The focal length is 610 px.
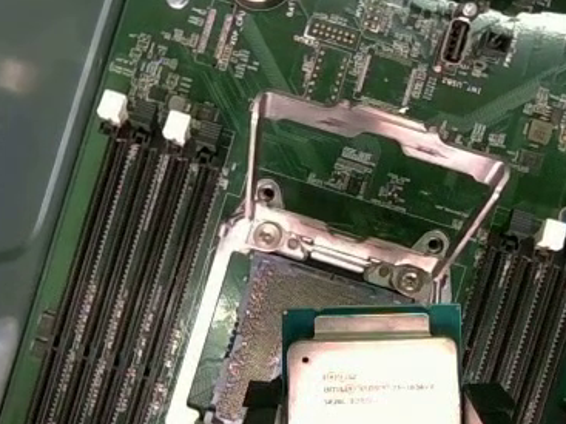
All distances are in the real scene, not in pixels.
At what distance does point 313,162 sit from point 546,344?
92 mm

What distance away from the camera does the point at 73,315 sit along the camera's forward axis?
0.206 m

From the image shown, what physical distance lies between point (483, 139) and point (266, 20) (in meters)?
0.079

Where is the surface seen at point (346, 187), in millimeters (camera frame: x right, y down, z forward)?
(20, -8, 194)

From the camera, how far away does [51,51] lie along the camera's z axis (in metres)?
0.173

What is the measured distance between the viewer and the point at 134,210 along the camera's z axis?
20.1 cm

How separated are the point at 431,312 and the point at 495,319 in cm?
4.8

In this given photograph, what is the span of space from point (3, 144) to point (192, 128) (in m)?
0.052

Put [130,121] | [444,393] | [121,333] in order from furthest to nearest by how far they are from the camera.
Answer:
[121,333] → [130,121] → [444,393]

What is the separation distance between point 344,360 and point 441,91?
9.1cm

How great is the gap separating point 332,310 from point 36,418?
0.116m

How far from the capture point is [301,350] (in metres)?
0.150

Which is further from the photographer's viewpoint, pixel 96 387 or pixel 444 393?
pixel 96 387

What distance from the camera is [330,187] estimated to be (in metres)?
0.195

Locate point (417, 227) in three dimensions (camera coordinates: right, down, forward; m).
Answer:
(0.043, 0.005, 0.192)

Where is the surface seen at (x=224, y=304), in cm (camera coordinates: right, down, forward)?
(-1.8, 2.9, 20.0)

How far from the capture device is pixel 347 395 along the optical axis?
0.488 ft

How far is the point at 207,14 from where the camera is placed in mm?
195

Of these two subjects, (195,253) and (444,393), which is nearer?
(444,393)

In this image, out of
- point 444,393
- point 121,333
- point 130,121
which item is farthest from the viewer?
point 121,333

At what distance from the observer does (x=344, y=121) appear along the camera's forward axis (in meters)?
0.136

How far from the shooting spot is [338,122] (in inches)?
5.41

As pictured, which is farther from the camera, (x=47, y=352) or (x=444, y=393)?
(x=47, y=352)
